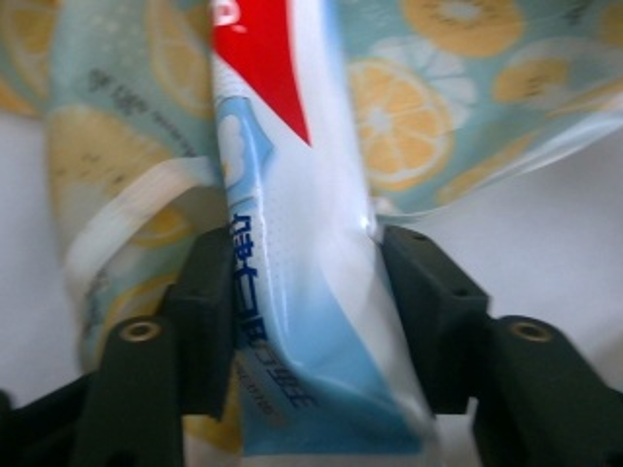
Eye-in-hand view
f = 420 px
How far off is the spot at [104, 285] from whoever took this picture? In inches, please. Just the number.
3.6
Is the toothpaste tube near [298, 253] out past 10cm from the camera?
no
